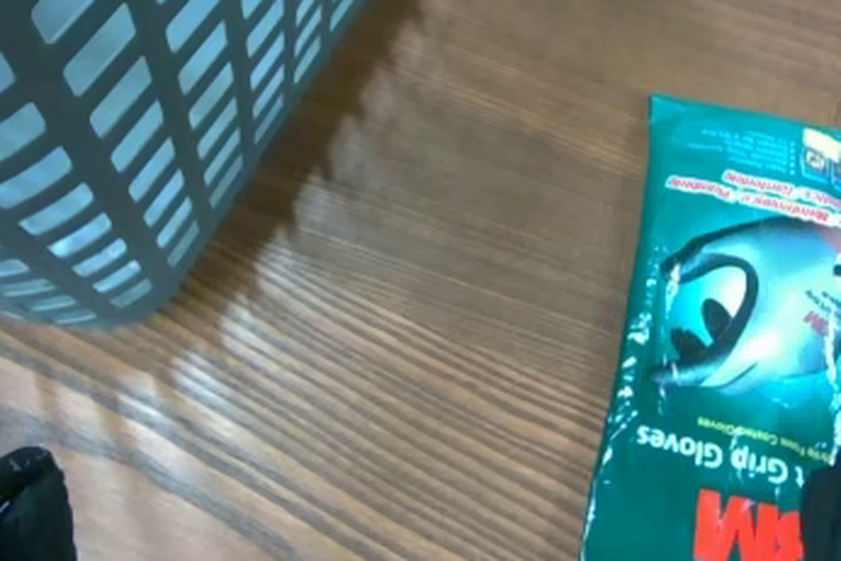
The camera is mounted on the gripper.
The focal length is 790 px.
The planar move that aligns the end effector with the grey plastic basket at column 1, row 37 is 9.4 centimetres left and 3.2 centimetres up.
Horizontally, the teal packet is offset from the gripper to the right.
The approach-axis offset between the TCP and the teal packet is 21.5 centimetres.
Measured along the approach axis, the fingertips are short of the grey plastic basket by 9.4 centimetres.
